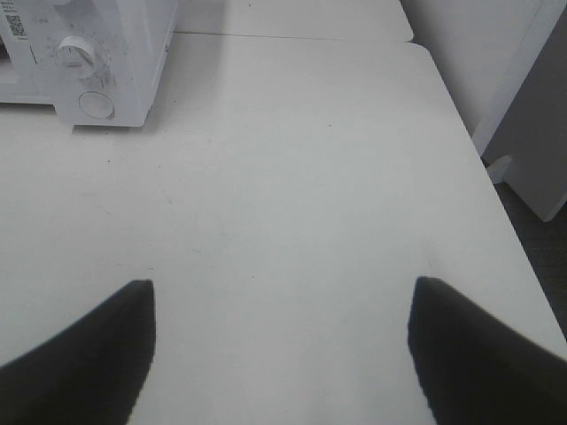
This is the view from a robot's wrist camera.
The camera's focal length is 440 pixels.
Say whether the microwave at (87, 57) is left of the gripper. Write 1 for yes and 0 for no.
1
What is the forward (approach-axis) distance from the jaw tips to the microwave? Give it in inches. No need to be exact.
14 in
